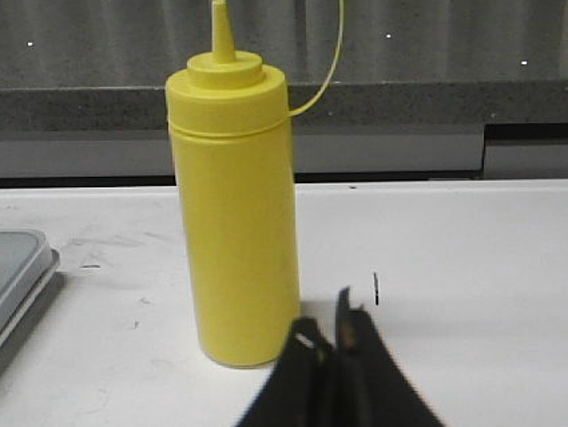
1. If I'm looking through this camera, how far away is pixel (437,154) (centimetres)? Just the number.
58.3
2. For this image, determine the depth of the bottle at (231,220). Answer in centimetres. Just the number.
33.6
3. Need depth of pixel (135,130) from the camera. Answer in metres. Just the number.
0.589
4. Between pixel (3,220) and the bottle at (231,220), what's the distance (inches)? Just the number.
12.2
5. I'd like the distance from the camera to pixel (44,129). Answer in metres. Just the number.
0.584
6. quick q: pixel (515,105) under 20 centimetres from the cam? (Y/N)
N.
